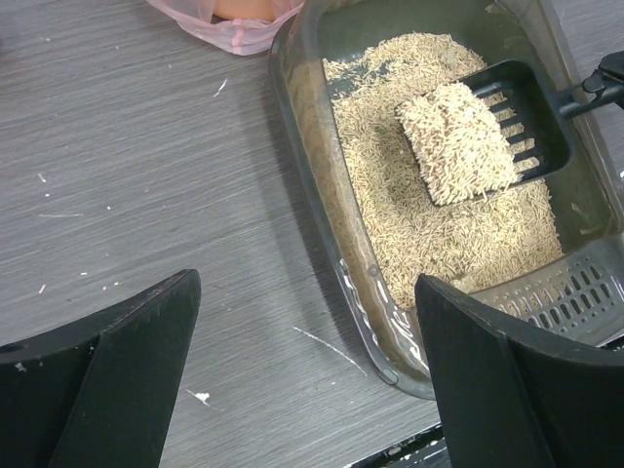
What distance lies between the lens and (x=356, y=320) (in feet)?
0.932

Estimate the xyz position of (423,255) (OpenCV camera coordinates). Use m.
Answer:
(0.103, 0.018, 0.353)

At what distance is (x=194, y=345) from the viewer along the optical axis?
0.329 m

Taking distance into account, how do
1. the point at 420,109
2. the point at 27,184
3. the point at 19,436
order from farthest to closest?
the point at 27,184
the point at 420,109
the point at 19,436

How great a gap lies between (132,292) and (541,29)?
44.5 cm

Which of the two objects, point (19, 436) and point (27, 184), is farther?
point (27, 184)

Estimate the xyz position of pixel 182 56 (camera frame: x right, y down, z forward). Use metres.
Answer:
(-0.131, -0.183, 0.384)

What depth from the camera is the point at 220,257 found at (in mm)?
346

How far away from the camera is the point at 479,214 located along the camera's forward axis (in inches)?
14.43

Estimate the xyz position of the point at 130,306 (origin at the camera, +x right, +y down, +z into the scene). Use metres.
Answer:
(-0.050, 0.019, 0.103)

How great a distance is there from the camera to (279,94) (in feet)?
1.022

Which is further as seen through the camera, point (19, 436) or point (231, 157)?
point (231, 157)

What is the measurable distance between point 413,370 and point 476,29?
1.147 ft

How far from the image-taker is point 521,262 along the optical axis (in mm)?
369

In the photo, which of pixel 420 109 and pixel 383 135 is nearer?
pixel 420 109

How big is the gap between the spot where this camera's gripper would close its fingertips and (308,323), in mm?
203

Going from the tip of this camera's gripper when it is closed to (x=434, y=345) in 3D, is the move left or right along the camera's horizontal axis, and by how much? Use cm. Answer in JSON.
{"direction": "right", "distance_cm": 4.3}

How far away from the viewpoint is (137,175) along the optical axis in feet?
1.161

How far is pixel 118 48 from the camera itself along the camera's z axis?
0.378 metres

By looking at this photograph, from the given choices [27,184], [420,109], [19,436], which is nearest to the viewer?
[19,436]

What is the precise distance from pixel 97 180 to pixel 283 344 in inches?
8.92

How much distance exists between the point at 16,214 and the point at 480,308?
387 millimetres

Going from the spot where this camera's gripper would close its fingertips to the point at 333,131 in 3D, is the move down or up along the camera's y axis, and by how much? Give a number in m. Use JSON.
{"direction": "up", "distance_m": 0.094}

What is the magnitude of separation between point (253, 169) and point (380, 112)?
139 mm

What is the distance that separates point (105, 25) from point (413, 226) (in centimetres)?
36.7

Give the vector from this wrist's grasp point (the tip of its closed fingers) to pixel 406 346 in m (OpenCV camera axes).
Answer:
(0.067, 0.060, 0.116)

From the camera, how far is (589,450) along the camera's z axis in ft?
0.201
